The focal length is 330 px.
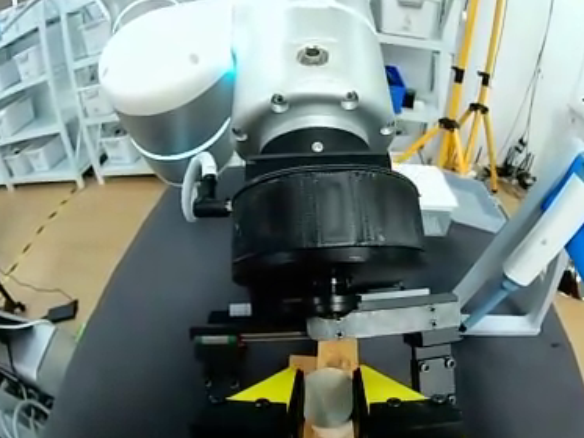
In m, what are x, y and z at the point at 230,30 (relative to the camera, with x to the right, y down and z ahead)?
(-0.045, -0.131, 0.200)

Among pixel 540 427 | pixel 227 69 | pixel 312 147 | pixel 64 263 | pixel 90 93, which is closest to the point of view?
pixel 312 147

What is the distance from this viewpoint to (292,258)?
8.8cm

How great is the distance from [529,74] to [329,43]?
2.54 metres

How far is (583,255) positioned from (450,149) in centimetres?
172.9

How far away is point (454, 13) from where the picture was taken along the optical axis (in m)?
1.54

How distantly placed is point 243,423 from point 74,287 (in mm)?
1826

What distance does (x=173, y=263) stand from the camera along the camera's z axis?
48.8 centimetres

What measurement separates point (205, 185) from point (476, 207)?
0.50 meters

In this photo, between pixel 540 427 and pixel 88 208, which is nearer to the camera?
pixel 540 427

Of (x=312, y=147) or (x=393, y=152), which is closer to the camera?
(x=312, y=147)

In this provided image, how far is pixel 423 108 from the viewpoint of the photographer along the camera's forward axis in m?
1.70

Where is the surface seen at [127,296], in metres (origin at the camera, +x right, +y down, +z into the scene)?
(-0.246, 0.108, 0.437)

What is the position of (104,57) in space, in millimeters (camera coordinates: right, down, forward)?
(-138, -119, 190)

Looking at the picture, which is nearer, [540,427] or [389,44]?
[540,427]

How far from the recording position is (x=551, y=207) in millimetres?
183

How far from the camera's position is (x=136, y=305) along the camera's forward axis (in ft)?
1.39

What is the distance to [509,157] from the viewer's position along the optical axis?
7.070ft

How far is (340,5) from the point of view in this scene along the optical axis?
0.565 ft

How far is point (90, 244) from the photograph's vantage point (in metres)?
1.73

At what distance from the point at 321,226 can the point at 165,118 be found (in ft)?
0.59

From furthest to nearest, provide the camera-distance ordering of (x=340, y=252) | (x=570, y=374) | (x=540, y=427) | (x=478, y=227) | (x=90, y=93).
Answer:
(x=90, y=93), (x=478, y=227), (x=570, y=374), (x=540, y=427), (x=340, y=252)

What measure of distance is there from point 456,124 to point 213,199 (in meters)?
1.68
